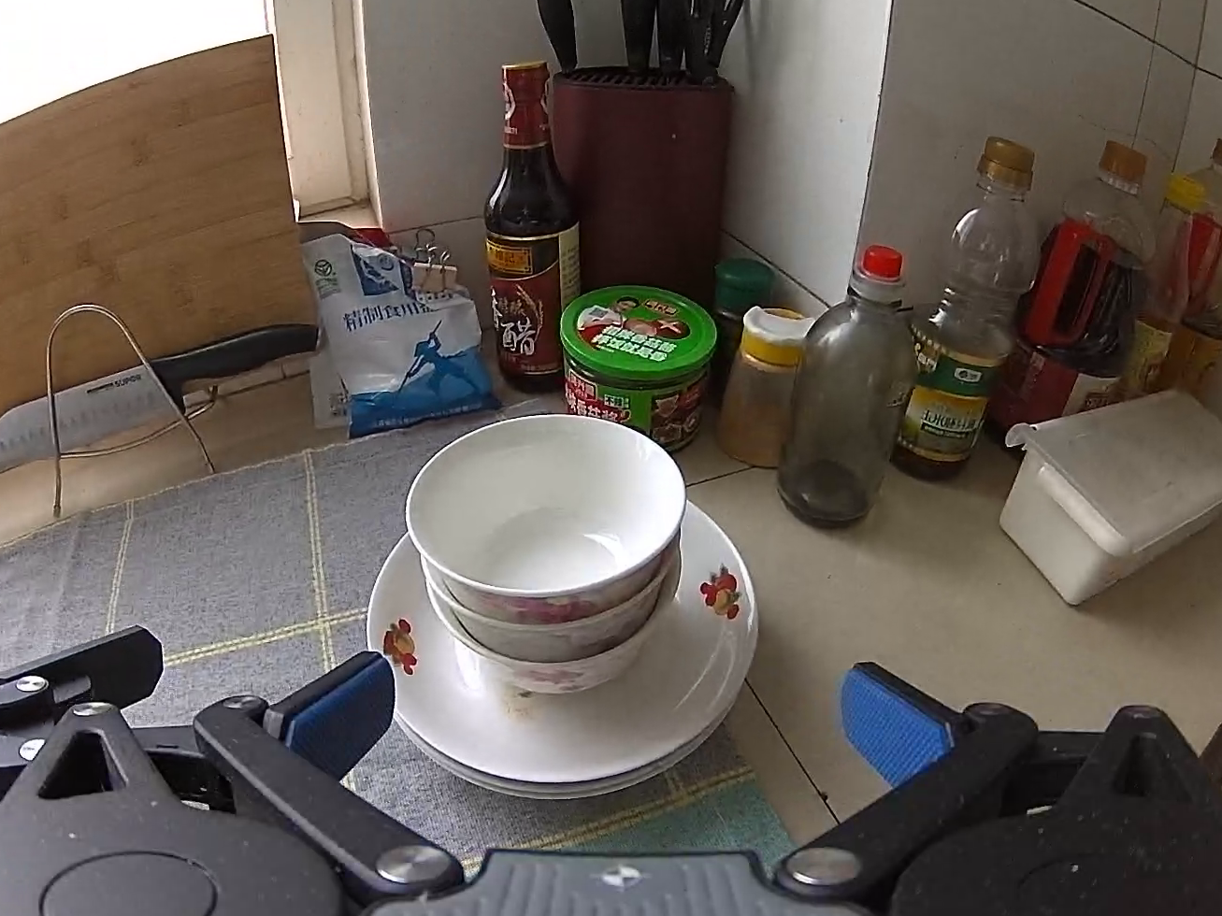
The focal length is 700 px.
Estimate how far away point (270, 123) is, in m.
0.400
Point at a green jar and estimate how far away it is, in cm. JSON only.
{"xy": [639, 365], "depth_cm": 40.6}
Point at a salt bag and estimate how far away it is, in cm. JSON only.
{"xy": [401, 348], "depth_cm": 46.0}
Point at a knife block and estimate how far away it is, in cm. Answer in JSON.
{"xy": [644, 170], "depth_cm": 44.4}
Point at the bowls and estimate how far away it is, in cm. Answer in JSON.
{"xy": [545, 535], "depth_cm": 30.2}
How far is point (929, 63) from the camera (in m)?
0.314
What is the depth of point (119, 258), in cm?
37.8
